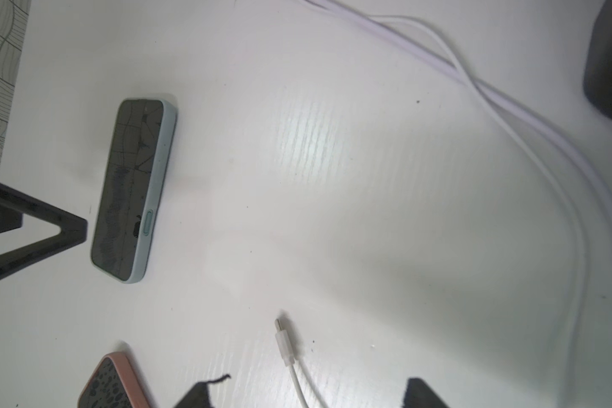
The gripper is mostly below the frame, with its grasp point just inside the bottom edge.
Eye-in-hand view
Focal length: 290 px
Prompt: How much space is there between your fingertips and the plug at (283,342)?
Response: About 3 in

